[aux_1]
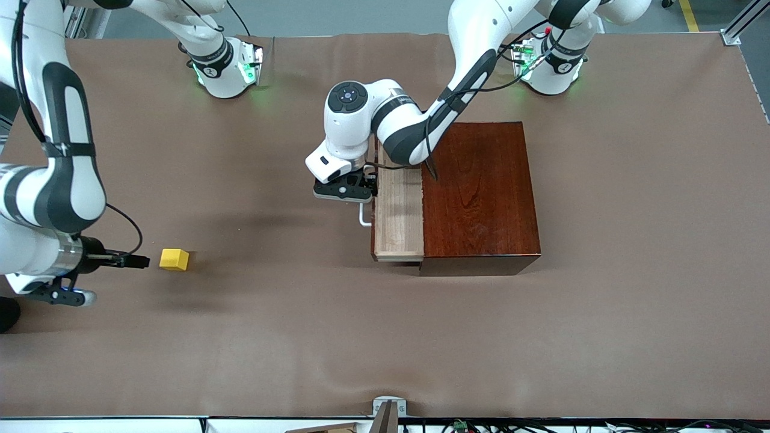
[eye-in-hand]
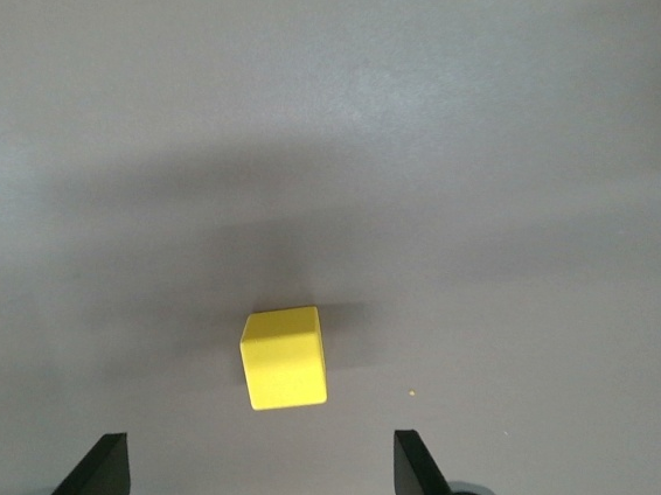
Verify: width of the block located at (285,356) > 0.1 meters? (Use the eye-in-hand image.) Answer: no
